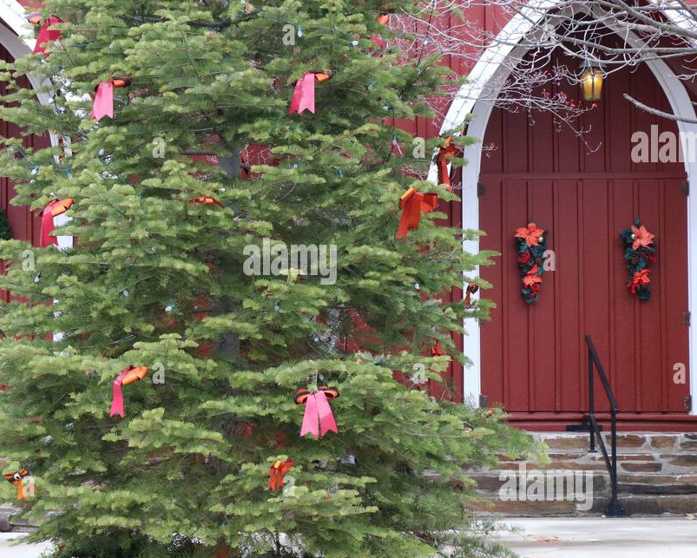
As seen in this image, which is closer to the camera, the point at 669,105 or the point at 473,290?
the point at 473,290

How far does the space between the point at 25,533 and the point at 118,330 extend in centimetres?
363

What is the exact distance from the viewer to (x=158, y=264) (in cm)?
564

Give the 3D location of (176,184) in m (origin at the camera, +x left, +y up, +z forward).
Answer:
(0.82, 0.45, 5.61)

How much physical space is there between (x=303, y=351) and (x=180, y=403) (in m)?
0.71

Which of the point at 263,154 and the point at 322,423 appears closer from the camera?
the point at 322,423

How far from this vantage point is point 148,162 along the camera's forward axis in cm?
611

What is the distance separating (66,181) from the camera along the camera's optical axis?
582cm

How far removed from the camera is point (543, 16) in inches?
315

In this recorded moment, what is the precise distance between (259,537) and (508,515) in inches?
147

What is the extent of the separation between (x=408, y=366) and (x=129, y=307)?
1.45m

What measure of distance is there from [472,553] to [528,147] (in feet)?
16.8

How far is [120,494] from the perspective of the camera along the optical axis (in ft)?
18.1

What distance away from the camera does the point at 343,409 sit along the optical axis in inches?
228

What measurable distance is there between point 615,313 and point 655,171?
4.35ft

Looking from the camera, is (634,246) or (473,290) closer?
(473,290)

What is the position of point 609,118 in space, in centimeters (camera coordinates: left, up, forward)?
(-235, 144, 1083)

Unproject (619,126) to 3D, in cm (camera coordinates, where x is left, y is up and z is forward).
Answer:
(-243, 137, 1083)

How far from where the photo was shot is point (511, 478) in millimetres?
9649

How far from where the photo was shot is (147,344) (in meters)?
5.53

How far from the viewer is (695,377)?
1055 cm

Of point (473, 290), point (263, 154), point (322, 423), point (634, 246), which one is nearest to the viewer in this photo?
point (322, 423)

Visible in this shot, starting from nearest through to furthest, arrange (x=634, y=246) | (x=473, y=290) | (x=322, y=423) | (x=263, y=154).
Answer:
(x=322, y=423) < (x=473, y=290) < (x=263, y=154) < (x=634, y=246)
